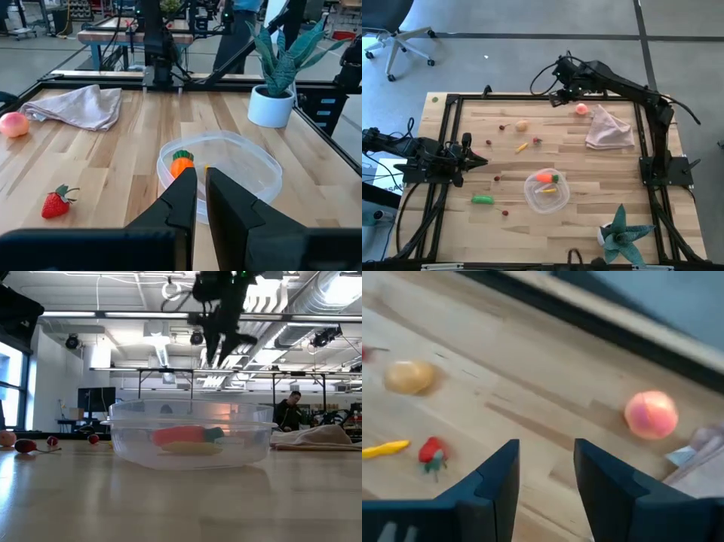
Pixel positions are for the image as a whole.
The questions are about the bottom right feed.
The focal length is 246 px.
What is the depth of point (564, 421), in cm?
30.8
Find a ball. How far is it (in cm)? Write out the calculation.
Location: (650, 414)
Opposite edges: (651, 391), (651, 439)
Apparent size = 439 − 391 = 48 px
Real size ≈ 5.3 cm
Depth = focal length × real size / apparent size = 246 × 5.3 / 48 = 27.2 cm
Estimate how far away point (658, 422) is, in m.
0.25
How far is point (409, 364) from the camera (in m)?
0.30
